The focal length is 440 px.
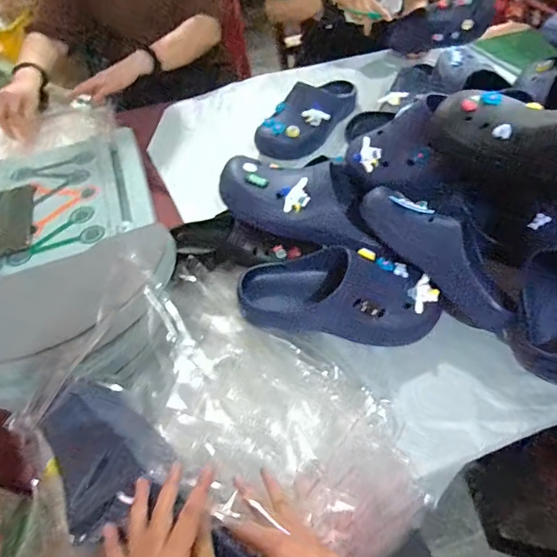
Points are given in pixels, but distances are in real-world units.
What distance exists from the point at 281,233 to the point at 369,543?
38.7cm

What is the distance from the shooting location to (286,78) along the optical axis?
1038mm

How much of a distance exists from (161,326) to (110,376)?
0.085 metres

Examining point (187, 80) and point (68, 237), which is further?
point (187, 80)

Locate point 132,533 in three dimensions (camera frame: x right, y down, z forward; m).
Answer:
(-0.122, 0.218, 0.402)

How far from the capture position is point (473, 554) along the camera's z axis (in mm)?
947

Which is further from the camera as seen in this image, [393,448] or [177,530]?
[393,448]

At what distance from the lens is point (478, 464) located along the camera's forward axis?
99.8 cm

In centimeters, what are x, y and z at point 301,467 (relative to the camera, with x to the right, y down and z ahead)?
(2.9, 21.4, 50.8)

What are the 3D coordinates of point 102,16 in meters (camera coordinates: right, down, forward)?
(-0.450, -0.685, 1.149)

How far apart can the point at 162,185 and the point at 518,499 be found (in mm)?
996

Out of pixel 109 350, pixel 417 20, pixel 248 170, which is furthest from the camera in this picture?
pixel 417 20

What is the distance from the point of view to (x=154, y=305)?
0.604 m

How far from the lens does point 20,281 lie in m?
0.617

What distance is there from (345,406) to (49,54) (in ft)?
3.575

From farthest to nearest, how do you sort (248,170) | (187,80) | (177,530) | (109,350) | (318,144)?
(187,80), (318,144), (248,170), (109,350), (177,530)

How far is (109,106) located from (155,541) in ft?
2.936

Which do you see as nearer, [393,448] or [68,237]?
[393,448]

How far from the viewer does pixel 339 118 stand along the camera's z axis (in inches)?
34.35

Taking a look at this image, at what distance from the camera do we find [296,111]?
0.851 metres

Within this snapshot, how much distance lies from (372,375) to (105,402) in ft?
1.054

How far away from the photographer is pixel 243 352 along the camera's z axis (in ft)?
1.939

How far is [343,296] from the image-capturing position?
0.555m
